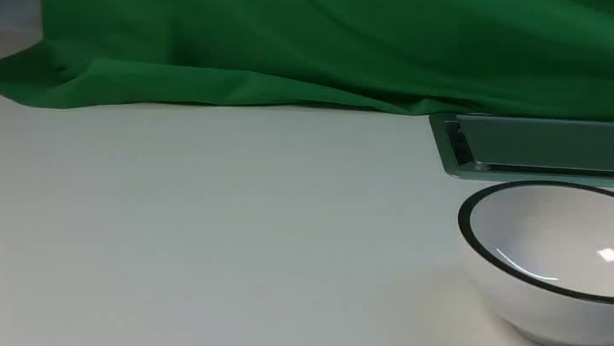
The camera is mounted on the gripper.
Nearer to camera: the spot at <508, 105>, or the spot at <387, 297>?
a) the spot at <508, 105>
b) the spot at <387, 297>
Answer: b
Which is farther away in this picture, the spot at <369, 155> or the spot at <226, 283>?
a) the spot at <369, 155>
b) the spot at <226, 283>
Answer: a
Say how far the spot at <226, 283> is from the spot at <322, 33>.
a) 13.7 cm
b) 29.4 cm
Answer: b
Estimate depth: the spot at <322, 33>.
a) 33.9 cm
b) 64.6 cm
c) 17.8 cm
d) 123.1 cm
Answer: b
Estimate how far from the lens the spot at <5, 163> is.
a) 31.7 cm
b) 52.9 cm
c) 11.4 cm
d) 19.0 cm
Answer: b
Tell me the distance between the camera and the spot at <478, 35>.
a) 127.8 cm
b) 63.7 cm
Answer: b
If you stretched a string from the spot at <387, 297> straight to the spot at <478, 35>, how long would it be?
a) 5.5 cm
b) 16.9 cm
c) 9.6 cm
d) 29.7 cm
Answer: d
